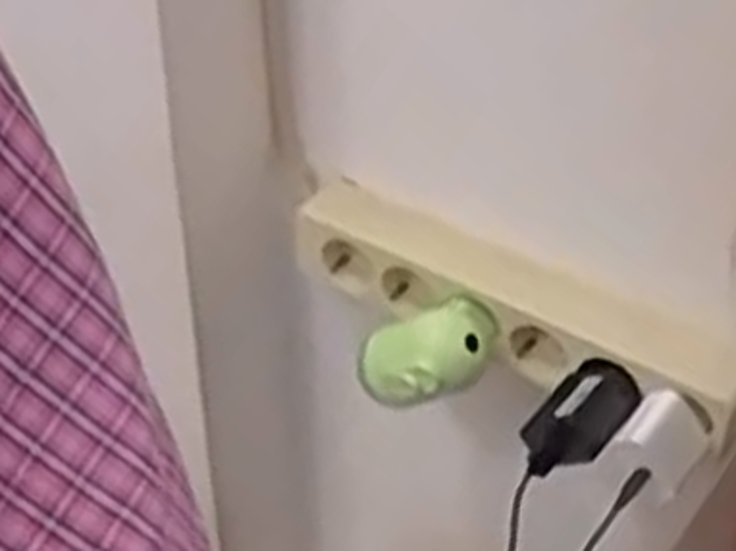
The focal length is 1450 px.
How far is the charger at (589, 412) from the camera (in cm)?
79.6
